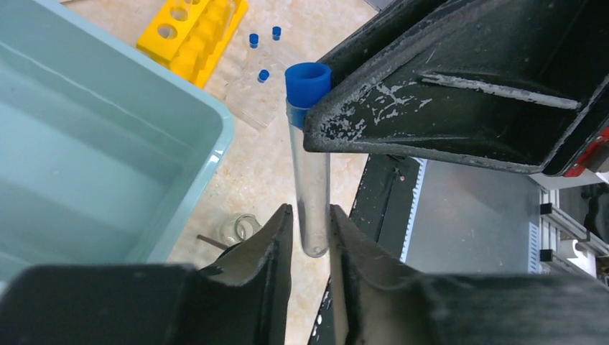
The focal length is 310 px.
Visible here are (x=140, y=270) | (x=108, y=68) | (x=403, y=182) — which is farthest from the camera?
(x=403, y=182)

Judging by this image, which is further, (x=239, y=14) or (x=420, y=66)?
(x=239, y=14)

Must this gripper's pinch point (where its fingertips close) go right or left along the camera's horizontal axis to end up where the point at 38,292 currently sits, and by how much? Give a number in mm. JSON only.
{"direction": "left", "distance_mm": 29}

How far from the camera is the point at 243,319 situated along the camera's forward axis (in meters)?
0.059

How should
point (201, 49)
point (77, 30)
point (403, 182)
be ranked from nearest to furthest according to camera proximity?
point (77, 30)
point (201, 49)
point (403, 182)

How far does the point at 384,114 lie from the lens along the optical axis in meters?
0.090

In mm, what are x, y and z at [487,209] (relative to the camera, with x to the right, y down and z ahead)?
(391, 81, 678)

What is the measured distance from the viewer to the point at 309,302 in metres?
0.442

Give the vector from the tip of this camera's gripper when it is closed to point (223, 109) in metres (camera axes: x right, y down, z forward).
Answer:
(-0.084, -0.081, 0.155)

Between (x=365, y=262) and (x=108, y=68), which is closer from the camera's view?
(x=365, y=262)

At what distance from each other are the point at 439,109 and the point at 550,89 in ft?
0.113

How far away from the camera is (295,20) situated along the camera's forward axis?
0.581 m

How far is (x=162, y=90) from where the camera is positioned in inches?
11.86

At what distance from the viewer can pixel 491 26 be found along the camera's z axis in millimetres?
82

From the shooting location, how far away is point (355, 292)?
0.078 meters

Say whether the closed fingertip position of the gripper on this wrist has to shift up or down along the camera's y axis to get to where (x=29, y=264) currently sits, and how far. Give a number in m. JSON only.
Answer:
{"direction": "down", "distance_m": 0.074}

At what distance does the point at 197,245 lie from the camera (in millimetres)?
395

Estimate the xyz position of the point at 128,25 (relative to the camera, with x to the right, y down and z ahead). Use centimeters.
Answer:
(-25.4, -20.7, 43.2)

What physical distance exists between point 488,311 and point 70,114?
45.7cm

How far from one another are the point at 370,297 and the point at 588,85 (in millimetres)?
85

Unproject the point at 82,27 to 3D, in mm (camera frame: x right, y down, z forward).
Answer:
(-195, -124, 264)

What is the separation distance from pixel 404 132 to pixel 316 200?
41mm

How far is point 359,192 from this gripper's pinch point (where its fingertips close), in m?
0.395

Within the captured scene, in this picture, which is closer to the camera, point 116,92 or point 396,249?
point 116,92

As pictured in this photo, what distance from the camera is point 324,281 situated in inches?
18.18

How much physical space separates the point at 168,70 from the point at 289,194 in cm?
24.9
